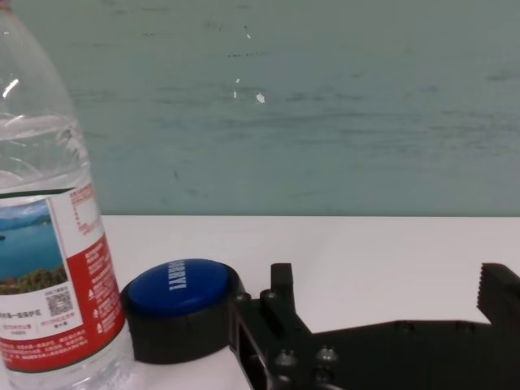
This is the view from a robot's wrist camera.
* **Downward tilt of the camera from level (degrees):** 18 deg
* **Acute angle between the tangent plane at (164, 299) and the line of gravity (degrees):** 77 deg
